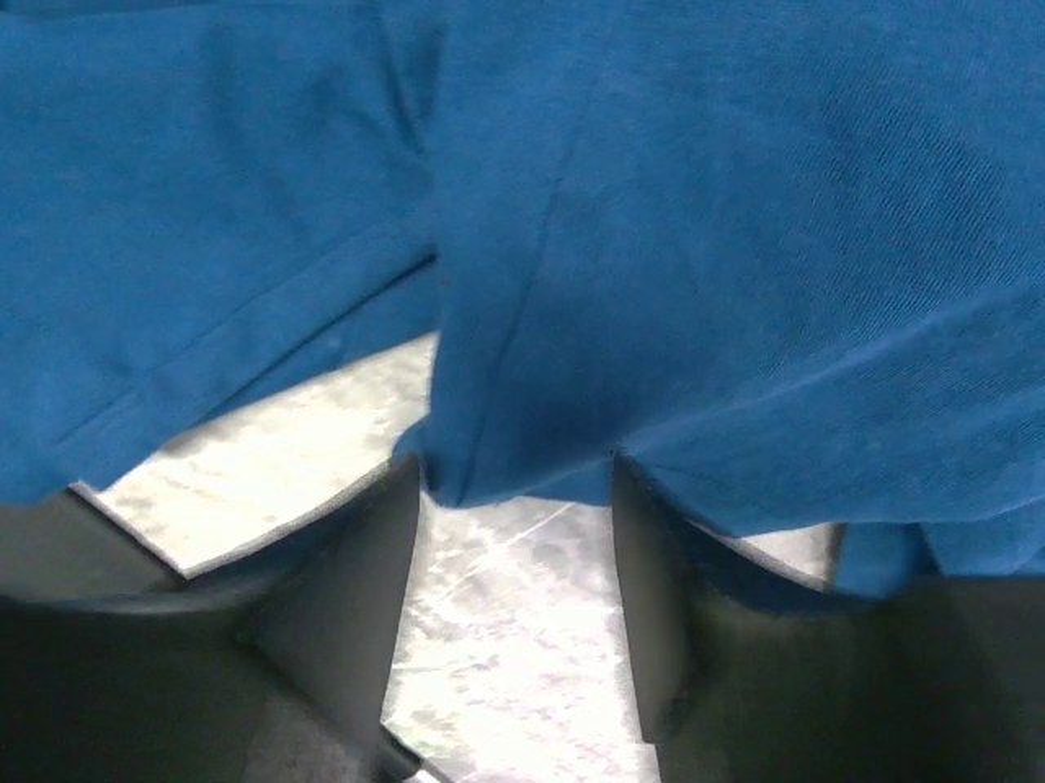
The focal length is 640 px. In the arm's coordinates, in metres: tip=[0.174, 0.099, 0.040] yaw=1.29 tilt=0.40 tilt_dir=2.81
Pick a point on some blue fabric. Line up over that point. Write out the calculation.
Blue fabric: pixel (724, 240)
Spot straight below the gripper: (512, 467)
Error right in the picture ≈ 0.038 m
Error up in the picture ≈ 0.056 m
Picture right, in the arm's axes = (cos(yaw), sin(yaw)) = (cos(1.29), sin(1.29)) = (0.277, 0.961)
Picture up, in the arm's axes = (-sin(yaw), cos(yaw)) = (-0.961, 0.277)
Move = error right × picture right + error up × picture up = 0.038 × (0.277, 0.961) + 0.056 × (-0.961, 0.277) = (-0.043, 0.052) m
Target = tip + move = (0.174, 0.099) + (-0.043, 0.052) = (0.131, 0.151) m
Distance to move = √((-0.043)² + 0.052²) = 0.067 m
Lined up before the move (within 0.02 m)? 0.067 ≥ 0.02, so no
